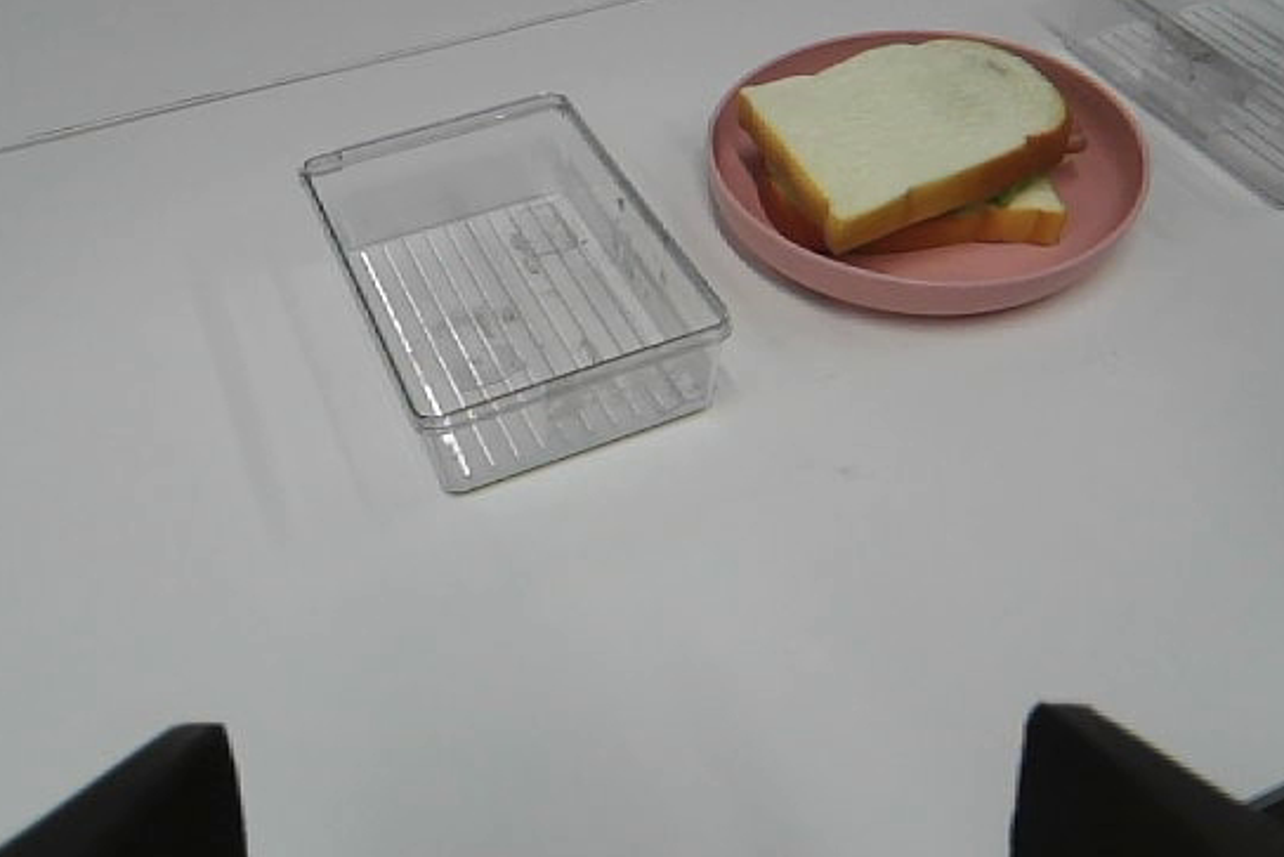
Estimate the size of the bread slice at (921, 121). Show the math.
Actual size: about 13.6 cm
Edges: (780, 175), (1043, 75)
Apparent size = sqrt((1043 - 780)^2 + (175 - 75)^2) = 281 px
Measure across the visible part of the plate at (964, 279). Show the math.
Actual size: about 20.2 cm
Edges: (711, 173), (1148, 173)
Apparent size = 1148 - 711 = 437 px
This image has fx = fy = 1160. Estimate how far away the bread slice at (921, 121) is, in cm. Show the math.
Distance from the camera = focal length * actual size / apparent size = 1160 * 13.6 / 281 = 56.1 cm
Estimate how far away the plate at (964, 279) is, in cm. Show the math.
Distance from the camera = focal length * actual size / apparent size = 1160 * 20.2 / 437 = 53.6 cm
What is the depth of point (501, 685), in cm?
40.9
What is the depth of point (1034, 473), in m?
0.47
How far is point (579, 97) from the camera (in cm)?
65.8
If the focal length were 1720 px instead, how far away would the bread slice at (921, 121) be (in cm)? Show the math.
Distance from the camera = focal length * actual size / apparent size = 1720 * 13.6 / 281 = 83.2 cm
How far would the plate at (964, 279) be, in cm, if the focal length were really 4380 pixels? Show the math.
Distance from the camera = focal length * actual size / apparent size = 4380 * 20.2 / 437 = 202.5 cm
